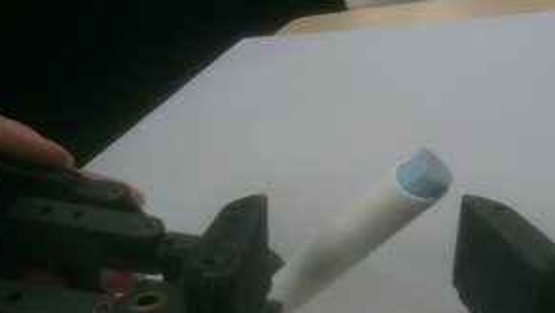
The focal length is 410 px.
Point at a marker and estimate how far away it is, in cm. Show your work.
Pixel: (372, 222)
Opposite edges: (341, 213), (370, 251)
Size in the image = √((370 − 341)² + (251 − 213)²) = 48 px
Real size ≈ 1.2 cm
Depth = focal length × real size ÷ size in the image = 410 × 1.2 ÷ 48 = 10.2 cm
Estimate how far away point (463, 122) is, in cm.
26.0
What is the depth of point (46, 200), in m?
0.138
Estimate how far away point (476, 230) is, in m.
0.090
